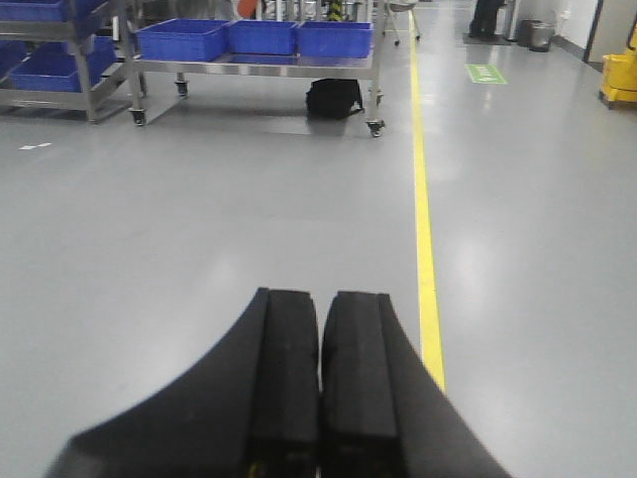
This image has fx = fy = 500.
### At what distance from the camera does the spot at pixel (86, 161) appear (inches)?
That's 97.5 inches.

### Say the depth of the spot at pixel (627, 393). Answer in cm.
Close to 127.4 centimetres.

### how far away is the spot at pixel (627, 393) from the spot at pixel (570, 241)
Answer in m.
~0.748 metres

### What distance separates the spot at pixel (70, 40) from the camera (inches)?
Approximately 107.9 inches.

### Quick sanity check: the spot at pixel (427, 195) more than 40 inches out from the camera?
Yes

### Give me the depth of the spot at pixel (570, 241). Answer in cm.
I'd estimate 189.5 centimetres.

